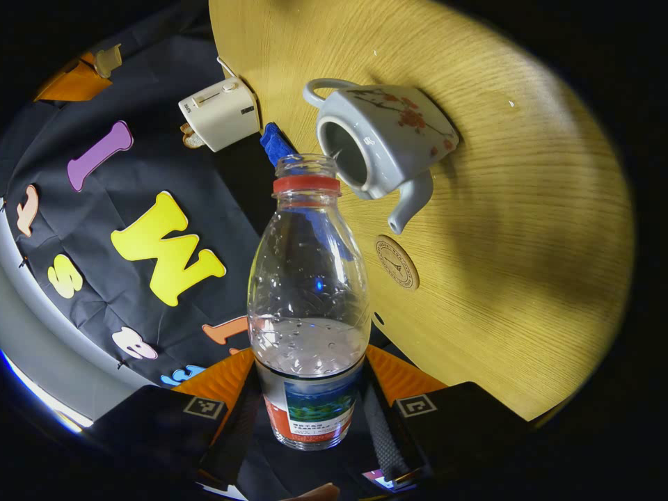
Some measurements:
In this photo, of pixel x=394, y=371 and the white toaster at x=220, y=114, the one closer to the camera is pixel x=394, y=371.
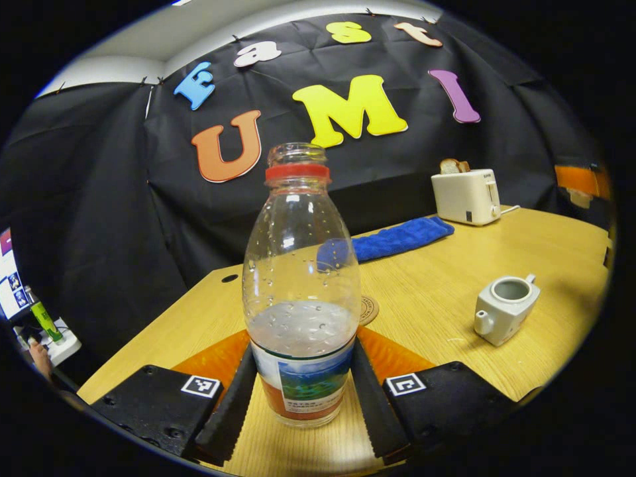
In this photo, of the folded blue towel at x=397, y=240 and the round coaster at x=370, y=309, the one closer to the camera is the round coaster.
